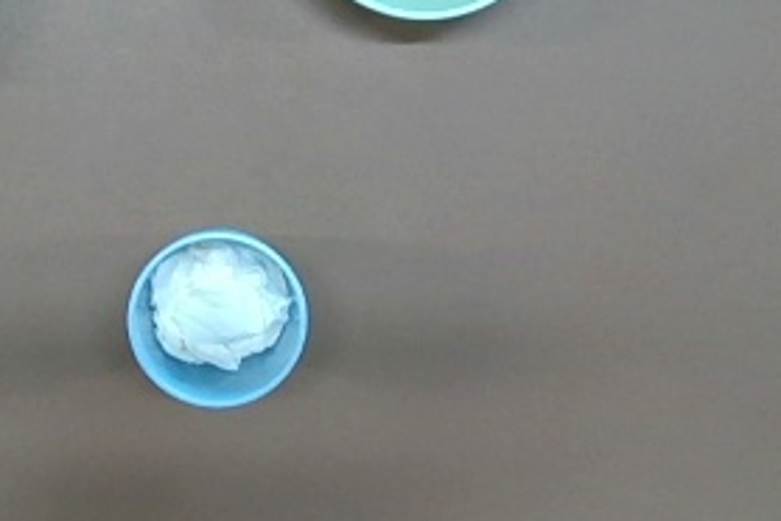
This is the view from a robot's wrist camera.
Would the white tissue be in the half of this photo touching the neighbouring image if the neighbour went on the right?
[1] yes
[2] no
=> [2] no
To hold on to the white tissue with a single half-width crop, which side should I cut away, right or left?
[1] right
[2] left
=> [1] right
